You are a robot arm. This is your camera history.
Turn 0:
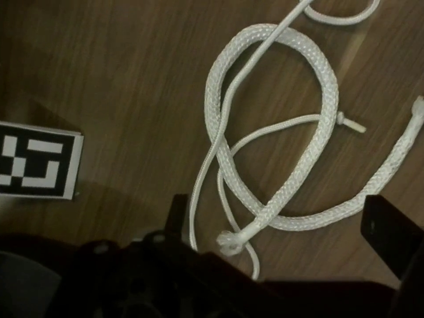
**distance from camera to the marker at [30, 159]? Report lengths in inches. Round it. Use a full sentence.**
The camera's distance to the marker at [30, 159] comes out to 11 inches.

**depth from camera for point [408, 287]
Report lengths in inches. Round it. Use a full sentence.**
The image puts point [408, 287] at a depth of 3 inches.

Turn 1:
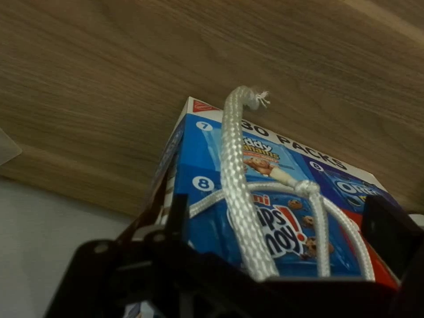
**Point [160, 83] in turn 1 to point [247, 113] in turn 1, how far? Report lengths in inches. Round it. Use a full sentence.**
The straight-line distance between point [160, 83] in turn 1 and point [247, 113] in turn 1 is 4 inches.

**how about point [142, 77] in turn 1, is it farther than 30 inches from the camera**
No

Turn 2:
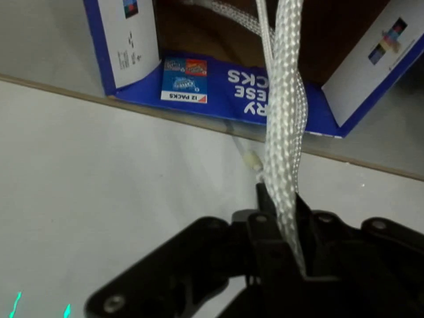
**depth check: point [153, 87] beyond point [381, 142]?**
No

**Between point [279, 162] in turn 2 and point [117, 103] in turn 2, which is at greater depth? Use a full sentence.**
Depth comparison of point [279, 162] in turn 2 and point [117, 103] in turn 2: the farther is point [117, 103] in turn 2.

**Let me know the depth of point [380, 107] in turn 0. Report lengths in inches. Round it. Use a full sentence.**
The image puts point [380, 107] in turn 0 at a depth of 12 inches.

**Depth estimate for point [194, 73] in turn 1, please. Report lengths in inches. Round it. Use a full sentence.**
Relative to the camera, point [194, 73] in turn 1 sits at a depth of 13 inches.

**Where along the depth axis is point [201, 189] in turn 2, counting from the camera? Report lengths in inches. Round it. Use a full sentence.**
In camera coordinates, point [201, 189] in turn 2 has a depth of 12 inches.

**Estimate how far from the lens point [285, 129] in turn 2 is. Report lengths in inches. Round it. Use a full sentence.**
Point [285, 129] in turn 2 is at a depth of 6 inches.

